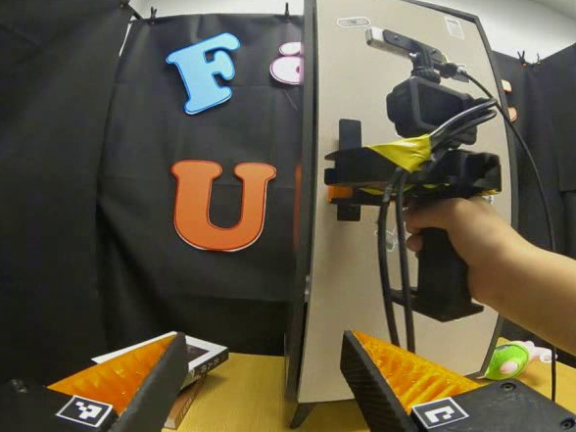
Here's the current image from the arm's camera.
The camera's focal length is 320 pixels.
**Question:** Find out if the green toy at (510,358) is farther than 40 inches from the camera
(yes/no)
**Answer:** No

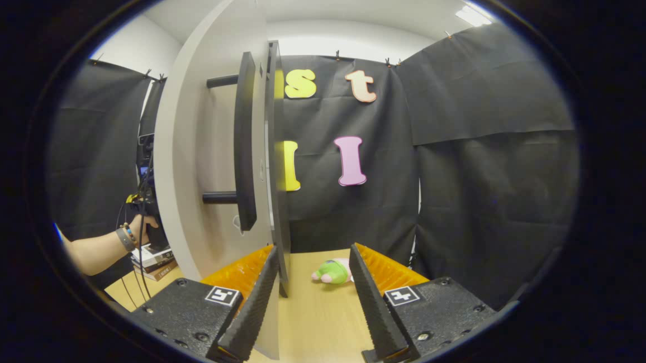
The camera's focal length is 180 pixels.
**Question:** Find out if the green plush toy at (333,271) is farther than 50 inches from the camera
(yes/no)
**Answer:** No

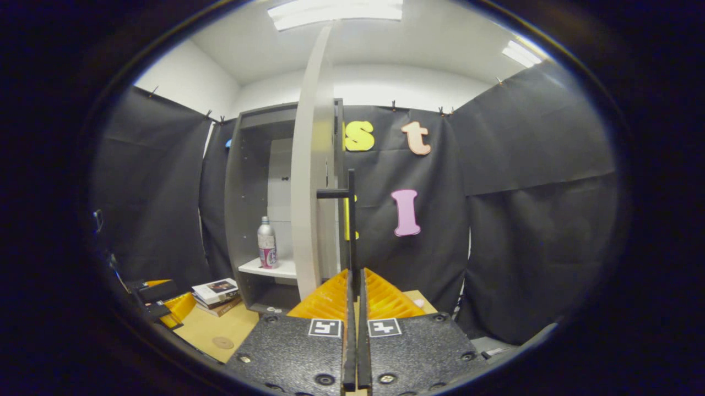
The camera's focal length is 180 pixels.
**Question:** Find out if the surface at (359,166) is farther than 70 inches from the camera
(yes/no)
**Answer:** No

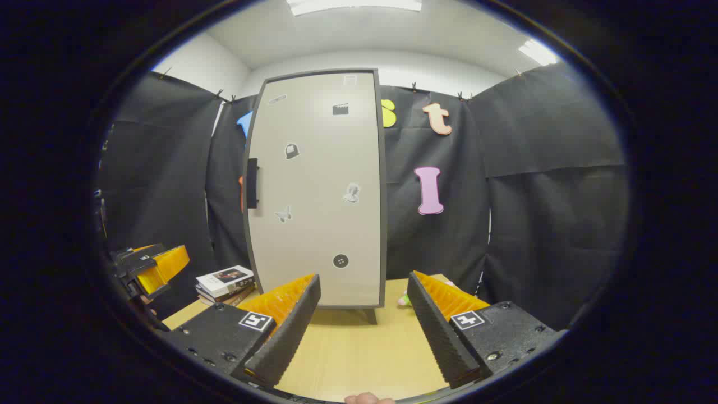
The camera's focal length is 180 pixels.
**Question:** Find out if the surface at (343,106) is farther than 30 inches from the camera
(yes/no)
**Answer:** No

